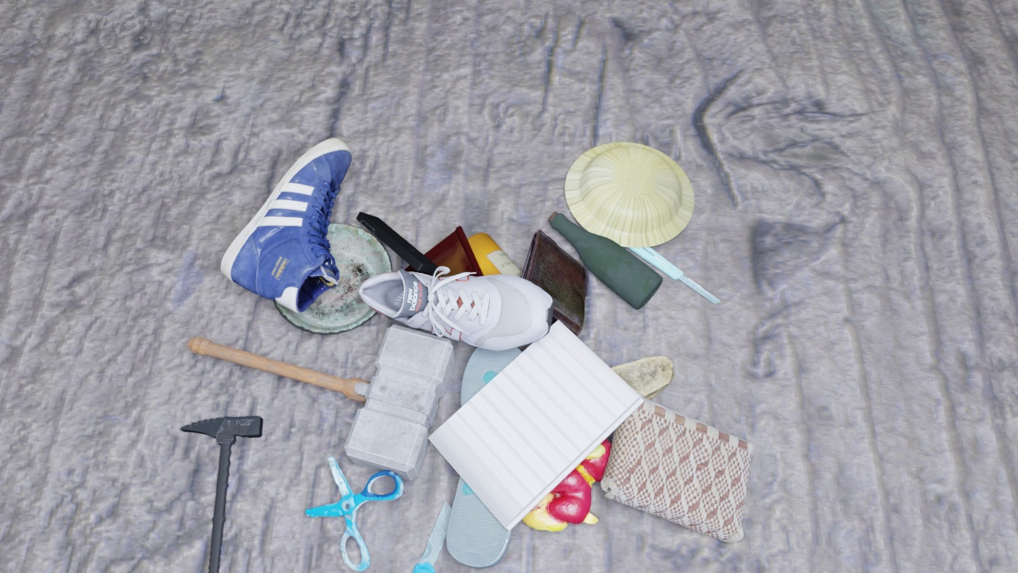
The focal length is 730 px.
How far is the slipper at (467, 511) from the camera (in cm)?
86.4
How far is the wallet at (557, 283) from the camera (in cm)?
93.4
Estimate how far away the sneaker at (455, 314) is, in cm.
84.3
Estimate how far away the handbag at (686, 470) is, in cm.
85.7
